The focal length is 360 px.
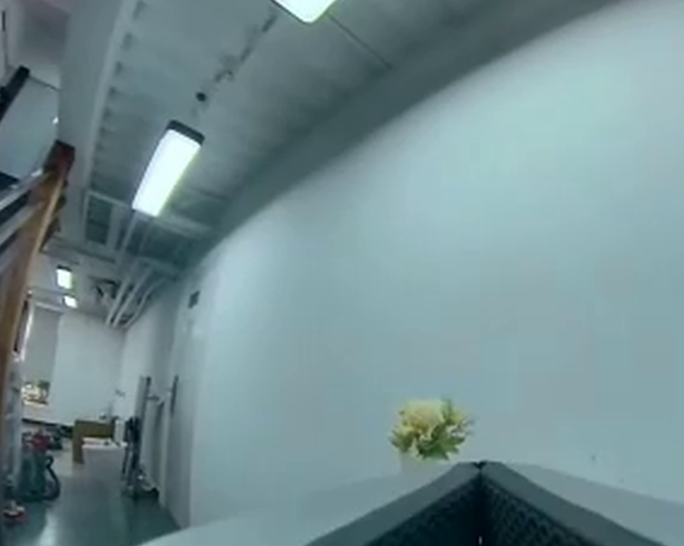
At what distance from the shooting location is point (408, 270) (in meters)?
1.11

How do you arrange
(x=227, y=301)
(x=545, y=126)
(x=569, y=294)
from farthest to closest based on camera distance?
(x=227, y=301) → (x=545, y=126) → (x=569, y=294)

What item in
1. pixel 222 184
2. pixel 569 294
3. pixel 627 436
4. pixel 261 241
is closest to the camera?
pixel 627 436

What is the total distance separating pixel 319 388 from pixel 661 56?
1.49m

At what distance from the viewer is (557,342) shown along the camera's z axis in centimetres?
64.1

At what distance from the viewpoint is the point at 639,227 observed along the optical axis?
0.55 meters

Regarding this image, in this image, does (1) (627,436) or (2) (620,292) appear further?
(2) (620,292)

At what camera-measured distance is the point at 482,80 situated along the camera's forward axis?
1096 millimetres

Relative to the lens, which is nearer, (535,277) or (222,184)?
(535,277)

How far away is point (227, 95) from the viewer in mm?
2178

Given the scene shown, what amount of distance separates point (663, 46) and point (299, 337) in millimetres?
1602

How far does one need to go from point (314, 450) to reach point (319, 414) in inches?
5.25

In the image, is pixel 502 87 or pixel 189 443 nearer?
pixel 502 87

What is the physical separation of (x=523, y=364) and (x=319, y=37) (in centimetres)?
173.8

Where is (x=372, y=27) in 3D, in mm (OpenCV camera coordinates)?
(70, -1130, 1543)

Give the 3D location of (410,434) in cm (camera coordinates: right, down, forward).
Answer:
(10.6, 28.2, 59.5)

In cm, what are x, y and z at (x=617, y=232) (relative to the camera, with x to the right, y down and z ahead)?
(54.5, -9.3, 58.8)

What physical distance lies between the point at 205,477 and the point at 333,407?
1577mm

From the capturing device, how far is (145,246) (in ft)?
14.35

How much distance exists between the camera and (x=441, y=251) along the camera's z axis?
1.01m

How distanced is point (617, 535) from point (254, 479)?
1.90 meters

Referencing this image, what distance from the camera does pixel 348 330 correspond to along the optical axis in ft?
4.24

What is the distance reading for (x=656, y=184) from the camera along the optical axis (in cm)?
53.7
